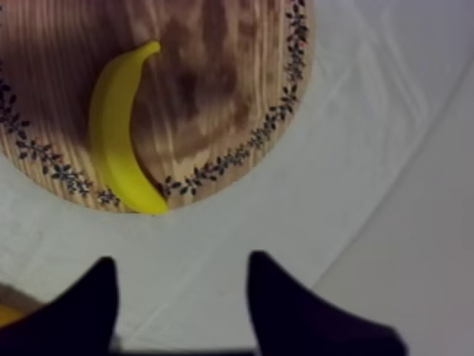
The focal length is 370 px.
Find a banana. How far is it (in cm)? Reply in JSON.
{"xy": [117, 128], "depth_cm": 26.3}
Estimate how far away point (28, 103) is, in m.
0.26
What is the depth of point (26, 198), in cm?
29.7
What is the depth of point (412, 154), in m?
0.46
